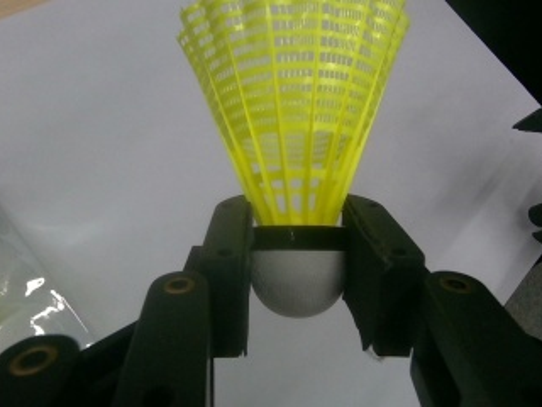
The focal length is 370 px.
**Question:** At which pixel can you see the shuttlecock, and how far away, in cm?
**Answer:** (x=295, y=109), 9.0cm

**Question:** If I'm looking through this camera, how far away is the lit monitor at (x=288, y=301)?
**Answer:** No lit monitor in this image.

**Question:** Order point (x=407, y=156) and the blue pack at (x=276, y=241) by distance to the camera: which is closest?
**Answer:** Blue pack not visible.

